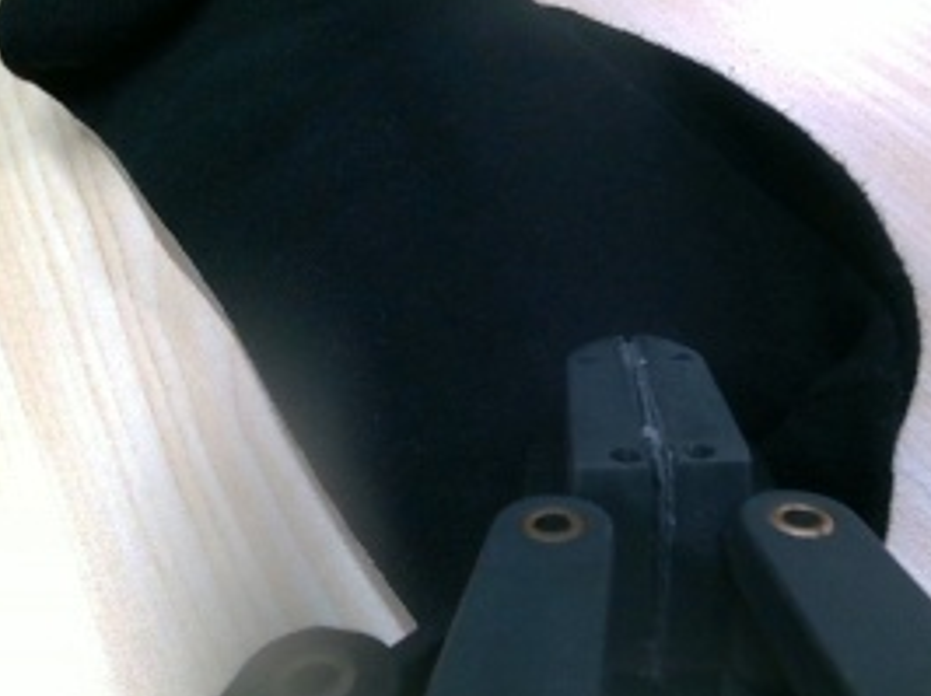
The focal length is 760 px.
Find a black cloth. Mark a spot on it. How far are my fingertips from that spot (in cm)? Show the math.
Where the fingertips would meet: at (622, 400), depth ~ 11.2 cm
Black cloth: at (463, 190), depth ~ 12.6 cm
Forward = object depth - fingertip depth = 12.6 - 11.2 = 1.4 cm
Right of the fingertips ~ -2.5 cm
Down from the fingertips ~ -3.4 cm
Straight-line distance = sqrt(forward**2 + right**2 + down**2) = sqrt(1.4**2 + (-2.5)**2 + (-3.4)**2) = 4.4 cm
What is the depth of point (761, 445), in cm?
9.4
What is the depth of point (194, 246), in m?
0.127
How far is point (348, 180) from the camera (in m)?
0.129
